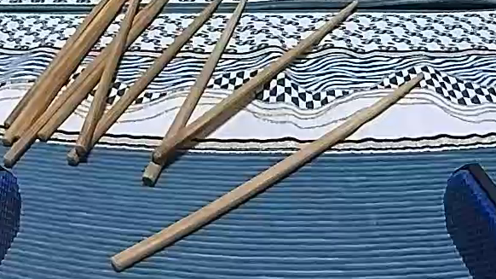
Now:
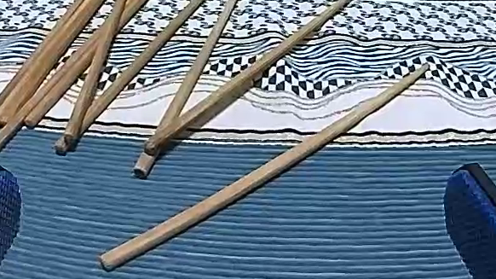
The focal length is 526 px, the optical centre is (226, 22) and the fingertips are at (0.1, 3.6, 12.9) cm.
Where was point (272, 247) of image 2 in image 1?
[274, 247]
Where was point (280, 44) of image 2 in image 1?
[281, 58]
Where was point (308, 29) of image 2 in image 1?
[308, 43]
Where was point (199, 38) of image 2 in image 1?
[203, 54]
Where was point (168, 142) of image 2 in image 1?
[174, 152]
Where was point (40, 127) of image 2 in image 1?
[52, 140]
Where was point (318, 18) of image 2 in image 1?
[317, 32]
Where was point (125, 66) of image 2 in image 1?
[133, 81]
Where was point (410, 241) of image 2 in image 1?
[405, 239]
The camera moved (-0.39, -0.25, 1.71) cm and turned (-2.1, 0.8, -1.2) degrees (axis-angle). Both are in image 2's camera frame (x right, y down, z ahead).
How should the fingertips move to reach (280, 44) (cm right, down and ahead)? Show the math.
Match in image 1: (281, 58)
Lens distortion: small
With the camera's turn undone = (281, 58) rotated by (2.1, -0.8, 1.2) degrees = (273, 40)
Shift in x = 273 - 280 = -7 px, too small to triangulate
Depth by eye ~ 35.2 cm
Right of the camera = (x - centre x) * depth / focal length = (280 - 226) * 35.2 / 526 = 3.6 cm
Down from the camera = (y - centre y) * depth / focal length = (44 - 22) * 35.2 / 526 = 1.5 cm
From the fingertips = (right, down, depth) - fingertips = (3.6, 1.5, 35.2) - (0.1, 3.6, 12.9) = (3.5, -2.1, 22.3) cm
Is that point where the fingertips would close? no
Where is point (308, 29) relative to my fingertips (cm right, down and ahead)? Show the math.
Match in image 1: (308, 43)
Lens distortion: small
With the camera's turn undone = (308, 43) rotated by (2.1, -0.8, 1.2) degrees = (300, 25)
Shift in x = 300 - 308 = -8 px, too small to triangulate
Depth by eye ~ 36.9 cm
Right of the camera = (x - centre x) * depth / focal length = (308 - 226) * 36.9 / 526 = 5.8 cm
Down from the camera = (y - centre y) * depth / focal length = (29 - 22) * 36.9 / 526 = 0.5 cm
From the fingertips = (right, down, depth) - fingertips = (5.8, 0.5, 36.9) - (0.1, 3.6, 12.9) = (5.7, -3.1, 24.0) cm
Is that point where the fingertips would close? no
